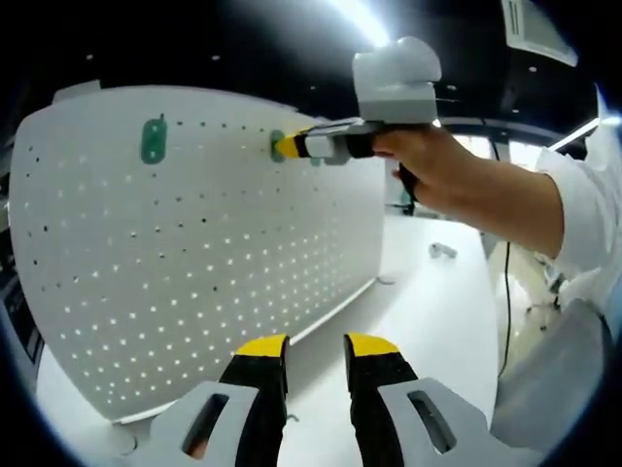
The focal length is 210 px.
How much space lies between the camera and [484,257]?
68.4 cm

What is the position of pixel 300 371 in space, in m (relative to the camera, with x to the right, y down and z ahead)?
(-0.020, 0.201, 0.266)

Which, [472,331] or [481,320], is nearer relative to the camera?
[472,331]

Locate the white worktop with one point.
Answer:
[428, 302]

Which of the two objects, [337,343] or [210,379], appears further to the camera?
[337,343]

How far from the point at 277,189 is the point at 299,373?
0.268 meters

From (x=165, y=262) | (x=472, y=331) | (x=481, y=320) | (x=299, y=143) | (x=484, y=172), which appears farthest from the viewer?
(x=481, y=320)

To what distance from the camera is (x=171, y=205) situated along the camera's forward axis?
163mm

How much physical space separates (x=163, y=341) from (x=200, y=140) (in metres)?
0.219

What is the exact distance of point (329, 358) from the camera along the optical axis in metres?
0.292

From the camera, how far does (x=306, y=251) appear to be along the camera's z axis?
325mm

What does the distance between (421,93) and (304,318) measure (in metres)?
0.356

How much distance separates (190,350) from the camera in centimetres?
18.9

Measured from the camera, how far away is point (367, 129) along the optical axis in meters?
0.148

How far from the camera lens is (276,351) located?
0.079m

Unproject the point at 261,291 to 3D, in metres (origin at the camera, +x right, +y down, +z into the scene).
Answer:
(-0.070, 0.072, 0.267)

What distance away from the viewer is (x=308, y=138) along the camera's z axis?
18.3 cm

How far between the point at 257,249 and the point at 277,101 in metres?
3.413
